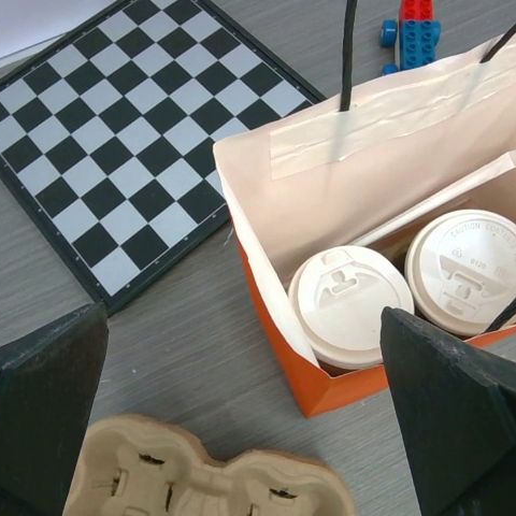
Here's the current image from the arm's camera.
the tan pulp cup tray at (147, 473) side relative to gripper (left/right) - Left
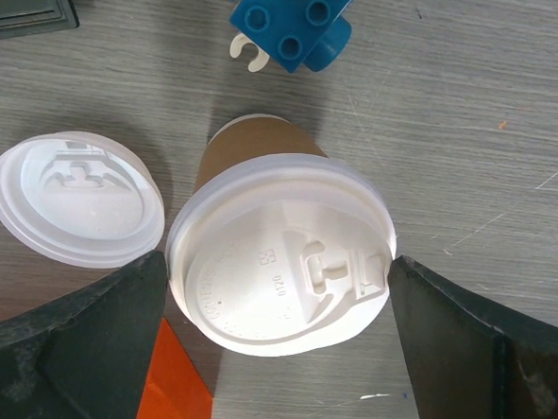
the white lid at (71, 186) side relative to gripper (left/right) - Left
